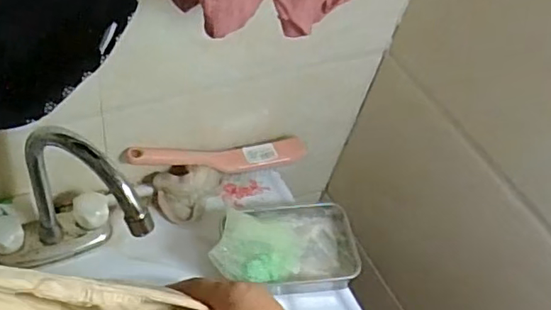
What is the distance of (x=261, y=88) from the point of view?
673mm

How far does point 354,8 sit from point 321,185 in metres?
0.35

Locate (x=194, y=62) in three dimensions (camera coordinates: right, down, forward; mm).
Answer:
(-87, -97, 591)

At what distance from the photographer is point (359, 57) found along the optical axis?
70.9cm

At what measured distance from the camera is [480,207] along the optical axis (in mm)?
683

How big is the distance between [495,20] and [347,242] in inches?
10.74

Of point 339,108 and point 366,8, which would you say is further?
point 339,108

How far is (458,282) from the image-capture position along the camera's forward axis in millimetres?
756

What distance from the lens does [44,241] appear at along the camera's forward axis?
60.9 cm

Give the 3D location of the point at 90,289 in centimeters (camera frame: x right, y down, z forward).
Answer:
(-10.1, 7.3, 29.3)

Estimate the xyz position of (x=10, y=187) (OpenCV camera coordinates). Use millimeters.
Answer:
(-301, 37, 603)

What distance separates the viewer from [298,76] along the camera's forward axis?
2.246 ft

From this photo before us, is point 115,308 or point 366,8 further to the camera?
point 366,8

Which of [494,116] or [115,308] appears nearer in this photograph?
[115,308]

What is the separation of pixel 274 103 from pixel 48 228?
307mm

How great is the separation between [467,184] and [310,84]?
0.21m

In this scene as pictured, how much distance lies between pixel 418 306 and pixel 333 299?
0.22m

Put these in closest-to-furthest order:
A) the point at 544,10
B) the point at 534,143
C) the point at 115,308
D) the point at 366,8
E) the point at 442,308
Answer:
the point at 115,308, the point at 544,10, the point at 534,143, the point at 366,8, the point at 442,308

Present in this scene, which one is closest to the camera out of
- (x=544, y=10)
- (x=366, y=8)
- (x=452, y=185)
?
(x=544, y=10)

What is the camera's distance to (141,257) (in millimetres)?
651

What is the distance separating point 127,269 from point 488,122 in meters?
0.41

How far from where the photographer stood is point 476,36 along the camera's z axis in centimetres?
59.8

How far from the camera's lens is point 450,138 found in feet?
2.25
